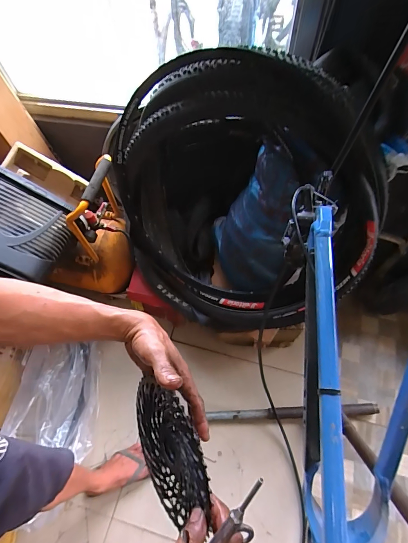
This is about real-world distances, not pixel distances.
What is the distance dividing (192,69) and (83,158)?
725 millimetres

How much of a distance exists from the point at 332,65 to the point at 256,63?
0.25 meters

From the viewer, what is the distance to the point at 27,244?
0.79 meters

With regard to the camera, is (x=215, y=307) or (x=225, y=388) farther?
(x=225, y=388)

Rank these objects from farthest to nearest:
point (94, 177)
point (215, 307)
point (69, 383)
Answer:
point (69, 383)
point (215, 307)
point (94, 177)

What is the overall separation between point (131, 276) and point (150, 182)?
1.245 ft

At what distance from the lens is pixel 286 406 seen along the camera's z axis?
43.14 inches

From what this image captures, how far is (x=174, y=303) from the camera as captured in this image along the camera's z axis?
1.07 meters

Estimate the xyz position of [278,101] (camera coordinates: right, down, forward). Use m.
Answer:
(0.144, -0.332, 0.600)

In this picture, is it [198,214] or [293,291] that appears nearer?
[293,291]

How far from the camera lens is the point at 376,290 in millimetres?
1202

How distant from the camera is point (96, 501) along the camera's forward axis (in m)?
1.02

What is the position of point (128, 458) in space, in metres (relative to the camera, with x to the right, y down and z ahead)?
(-0.258, 0.640, 1.054)

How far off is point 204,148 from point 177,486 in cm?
86.4

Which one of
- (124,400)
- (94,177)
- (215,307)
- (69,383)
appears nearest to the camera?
(94,177)

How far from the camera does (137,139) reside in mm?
799

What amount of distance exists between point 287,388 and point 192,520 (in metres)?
0.88

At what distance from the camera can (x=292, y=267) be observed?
2.711 ft

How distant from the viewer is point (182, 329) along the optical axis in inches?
49.40

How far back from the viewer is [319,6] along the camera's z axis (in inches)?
26.59

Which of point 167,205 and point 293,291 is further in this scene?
point 167,205

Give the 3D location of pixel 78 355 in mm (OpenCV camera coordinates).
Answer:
(-447, 300, 1101)

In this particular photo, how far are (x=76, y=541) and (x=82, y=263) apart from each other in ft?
2.91
